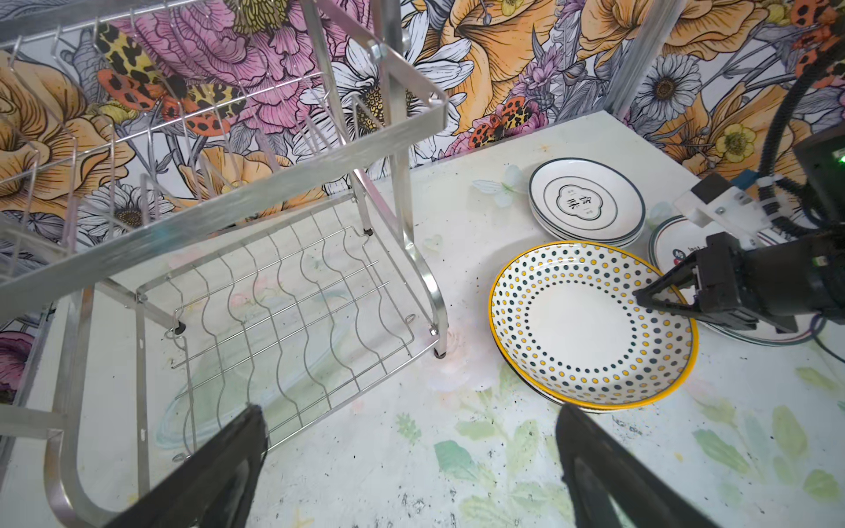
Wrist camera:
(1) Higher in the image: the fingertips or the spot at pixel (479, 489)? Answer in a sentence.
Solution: In the image, the fingertips appear higher than the spot at pixel (479, 489).
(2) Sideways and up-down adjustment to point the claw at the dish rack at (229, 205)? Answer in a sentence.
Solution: Getting the TCP in line with the dish rack at (229, 205) takes 6.1 cm to the left and 5.6 cm up.
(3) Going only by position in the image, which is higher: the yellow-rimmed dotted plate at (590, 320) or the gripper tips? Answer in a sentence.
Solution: In the image, the yellow-rimmed dotted plate at (590, 320) appears higher than the gripper tips.
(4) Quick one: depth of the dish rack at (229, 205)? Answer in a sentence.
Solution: Looking through the camera, the dish rack at (229, 205) is about 10.2 cm away.
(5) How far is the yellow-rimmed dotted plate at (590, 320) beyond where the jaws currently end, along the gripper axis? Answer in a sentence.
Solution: In the gripper's forward direction, the gap from the tips to the yellow-rimmed dotted plate at (590, 320) measures 25.5 cm.
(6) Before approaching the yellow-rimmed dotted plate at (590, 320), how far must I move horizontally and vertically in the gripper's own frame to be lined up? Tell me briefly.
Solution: Move 24.4 cm to the right and 16.4 cm down.
